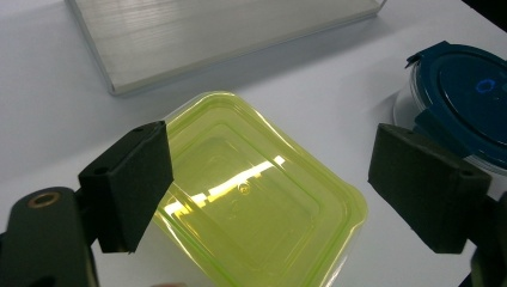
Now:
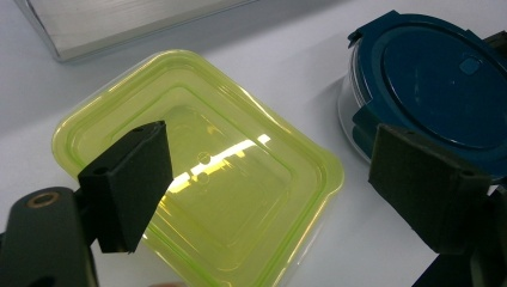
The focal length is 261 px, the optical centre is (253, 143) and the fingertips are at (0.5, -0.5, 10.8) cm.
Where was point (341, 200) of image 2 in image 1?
[364, 232]
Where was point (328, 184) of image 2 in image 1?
[352, 218]
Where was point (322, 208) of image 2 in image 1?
[348, 240]
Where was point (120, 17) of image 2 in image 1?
[166, 57]
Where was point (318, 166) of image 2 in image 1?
[344, 201]
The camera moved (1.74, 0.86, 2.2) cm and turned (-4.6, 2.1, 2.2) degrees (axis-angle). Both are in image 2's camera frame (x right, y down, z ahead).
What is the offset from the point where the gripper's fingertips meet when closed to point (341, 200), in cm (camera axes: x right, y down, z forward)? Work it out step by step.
Match in image 1: (364, 232)
Lens distortion: small, but the parallax is too slight for a reliable depth
Depth ~ 21.4 cm
Right of the camera = (x - centre x) * depth / focal length = (341 - 253) * 21.4 / 261 = 7.2 cm
Down from the camera = (y - centre y) * depth / focal length = (200 - 143) * 21.4 / 261 = 4.7 cm
From the fingertips = (right, down, depth) - fingertips = (7.2, 4.7, 21.4) - (0.5, -0.5, 10.8) = (6.7, 5.2, 10.6) cm
Between the fingers? no
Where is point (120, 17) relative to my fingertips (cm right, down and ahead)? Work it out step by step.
Match in image 1: (166, 57)
Lens distortion: small
Without the rotation = (166, 57) rotated by (4.6, -2.1, -2.2) degrees = (149, 36)
Parallax in x = 149 - 120 = 29 px
Pixels from centre = 149 - 253 = -104 px
Depth = (focal length * move right - pixels from centre * move ahead) / parallax = (261 * 1.74 - (-104) * 2.2) / 29 = (454.14 - (-228.8)) / 29 = 682.94 / 29 = 23.5 cm
Right of the camera ~ -12.1 cm
Down from the camera ~ -11.6 cm
From the fingertips = (right, down, depth) - fingertips = (-12.1, -11.6, 23.5) - (0.5, -0.5, 10.8) = (-12.6, -11.1, 12.7) cm
Between the fingers? no
